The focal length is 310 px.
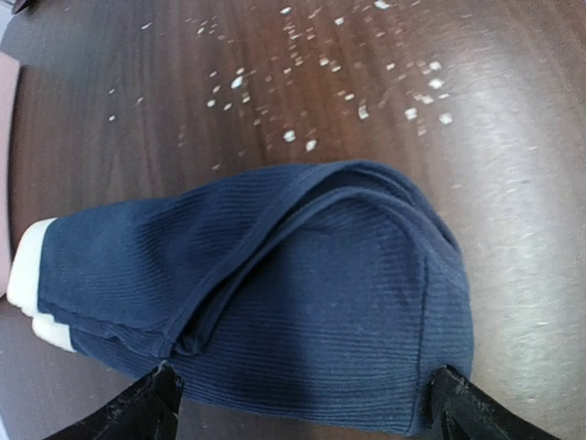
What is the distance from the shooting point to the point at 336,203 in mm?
100

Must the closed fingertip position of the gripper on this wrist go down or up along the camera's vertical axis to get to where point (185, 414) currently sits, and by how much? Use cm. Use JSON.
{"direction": "down", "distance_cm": 4.1}

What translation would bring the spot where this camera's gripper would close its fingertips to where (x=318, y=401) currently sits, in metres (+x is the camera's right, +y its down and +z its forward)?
(0.005, 0.008, 0.005)

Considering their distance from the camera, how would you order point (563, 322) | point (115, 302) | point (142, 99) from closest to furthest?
point (563, 322) → point (115, 302) → point (142, 99)

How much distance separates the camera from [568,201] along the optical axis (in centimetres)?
8.5

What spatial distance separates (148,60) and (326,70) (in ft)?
0.372

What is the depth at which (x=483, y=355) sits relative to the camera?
0.305ft

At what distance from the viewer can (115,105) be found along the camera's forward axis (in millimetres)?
157

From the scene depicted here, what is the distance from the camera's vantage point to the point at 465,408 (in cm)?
6.8

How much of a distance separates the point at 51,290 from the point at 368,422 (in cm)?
17.2

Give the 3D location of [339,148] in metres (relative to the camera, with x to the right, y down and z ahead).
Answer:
(0.014, -0.031, 0.113)

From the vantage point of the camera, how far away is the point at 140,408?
2.67 inches

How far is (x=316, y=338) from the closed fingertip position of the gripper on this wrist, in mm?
18

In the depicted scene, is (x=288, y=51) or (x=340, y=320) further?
(x=288, y=51)

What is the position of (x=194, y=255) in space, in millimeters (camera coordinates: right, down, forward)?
(-41, 10, 113)

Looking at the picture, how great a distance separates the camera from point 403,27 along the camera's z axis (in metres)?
0.107

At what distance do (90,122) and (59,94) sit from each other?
78 millimetres

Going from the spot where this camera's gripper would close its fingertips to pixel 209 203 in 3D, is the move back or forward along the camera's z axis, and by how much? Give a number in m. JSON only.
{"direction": "forward", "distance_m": 0.019}

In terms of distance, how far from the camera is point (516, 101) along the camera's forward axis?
0.092m

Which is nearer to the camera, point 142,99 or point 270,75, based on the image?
point 270,75

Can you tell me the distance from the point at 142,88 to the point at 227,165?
0.275ft

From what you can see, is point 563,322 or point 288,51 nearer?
point 563,322

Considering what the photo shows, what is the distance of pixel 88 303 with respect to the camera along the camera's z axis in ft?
0.411

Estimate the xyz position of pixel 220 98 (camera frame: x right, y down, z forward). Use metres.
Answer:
(-0.038, -0.061, 0.132)

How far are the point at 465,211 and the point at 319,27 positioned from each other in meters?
0.100

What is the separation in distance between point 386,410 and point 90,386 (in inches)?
7.48

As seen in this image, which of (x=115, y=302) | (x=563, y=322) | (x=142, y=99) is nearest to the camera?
(x=563, y=322)
